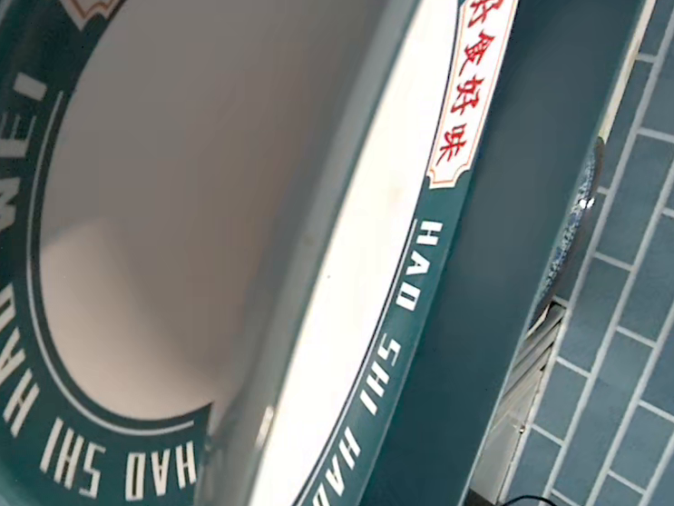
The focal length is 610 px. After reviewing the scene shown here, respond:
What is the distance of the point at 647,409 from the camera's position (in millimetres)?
755

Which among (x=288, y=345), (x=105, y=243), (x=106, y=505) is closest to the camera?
(x=288, y=345)

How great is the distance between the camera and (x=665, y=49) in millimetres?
642

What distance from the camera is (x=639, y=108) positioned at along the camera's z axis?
671 millimetres

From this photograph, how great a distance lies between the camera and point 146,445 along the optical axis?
16.7cm

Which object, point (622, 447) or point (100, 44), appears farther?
point (622, 447)

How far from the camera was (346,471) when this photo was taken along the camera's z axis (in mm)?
202

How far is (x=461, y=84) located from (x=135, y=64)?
9.3 cm

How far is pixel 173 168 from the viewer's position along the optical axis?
139mm

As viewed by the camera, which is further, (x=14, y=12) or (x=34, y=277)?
(x=34, y=277)

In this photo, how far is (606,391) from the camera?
30.42 inches

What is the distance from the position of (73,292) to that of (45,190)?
0.087 ft

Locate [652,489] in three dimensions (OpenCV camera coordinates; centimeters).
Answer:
(32.1, 23.2, 77.7)

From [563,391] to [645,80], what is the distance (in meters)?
0.34

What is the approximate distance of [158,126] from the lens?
13.0cm

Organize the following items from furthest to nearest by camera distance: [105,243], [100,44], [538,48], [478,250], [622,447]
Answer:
[622,447] > [478,250] > [538,48] > [105,243] > [100,44]

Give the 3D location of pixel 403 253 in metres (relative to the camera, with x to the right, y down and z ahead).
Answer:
(0.018, 0.000, 0.199)

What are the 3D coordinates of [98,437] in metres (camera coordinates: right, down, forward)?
(-0.060, 0.043, 0.146)

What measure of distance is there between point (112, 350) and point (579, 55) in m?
0.15

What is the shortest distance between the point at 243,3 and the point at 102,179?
5.2 cm

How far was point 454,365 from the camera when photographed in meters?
0.24

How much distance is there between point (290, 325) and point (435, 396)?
175 mm
